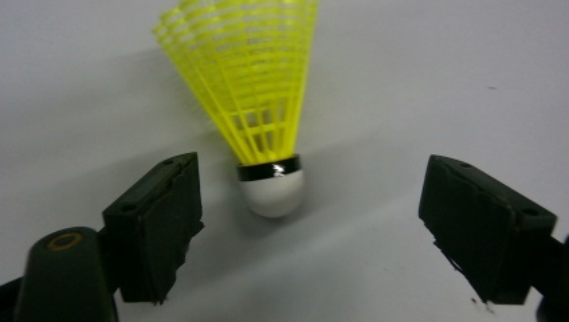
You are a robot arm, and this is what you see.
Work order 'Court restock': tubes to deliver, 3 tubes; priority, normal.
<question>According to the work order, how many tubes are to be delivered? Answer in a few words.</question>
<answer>3 tubes</answer>
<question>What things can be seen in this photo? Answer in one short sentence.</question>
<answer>A yellow shuttlecock and dark gripper fingers are seen over a pale surface.</answer>
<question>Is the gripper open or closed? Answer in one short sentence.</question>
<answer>The gripper is open.</answer>
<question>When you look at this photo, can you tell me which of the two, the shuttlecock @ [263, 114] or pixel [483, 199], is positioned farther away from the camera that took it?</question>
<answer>The shuttlecock @ [263, 114] is further away.</answer>
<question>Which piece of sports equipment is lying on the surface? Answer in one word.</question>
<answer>Shuttlecock</answer>
